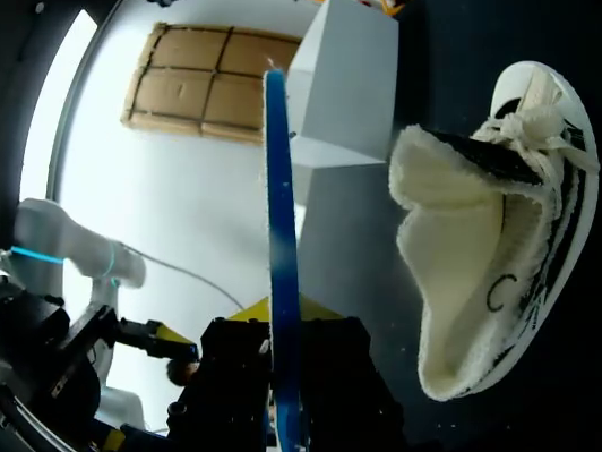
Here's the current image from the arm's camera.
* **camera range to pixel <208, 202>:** 1.451 metres
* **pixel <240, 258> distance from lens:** 1.572 metres
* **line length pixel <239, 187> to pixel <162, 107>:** 0.743 metres
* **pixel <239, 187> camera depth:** 1.482 metres
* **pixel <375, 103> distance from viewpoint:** 0.321 metres
